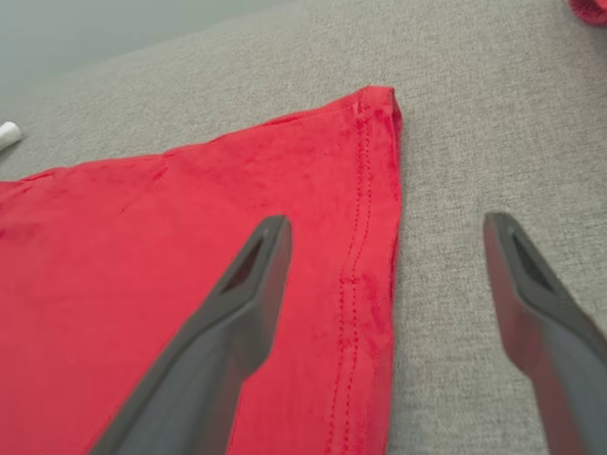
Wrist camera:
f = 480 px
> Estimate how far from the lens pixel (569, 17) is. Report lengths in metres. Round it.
0.21 m.
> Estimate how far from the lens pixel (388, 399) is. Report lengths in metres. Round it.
0.14 m.
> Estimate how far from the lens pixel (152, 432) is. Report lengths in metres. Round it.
0.07 m.
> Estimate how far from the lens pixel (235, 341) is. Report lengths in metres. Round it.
0.08 m.
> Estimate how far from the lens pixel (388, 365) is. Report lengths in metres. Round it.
0.15 m.
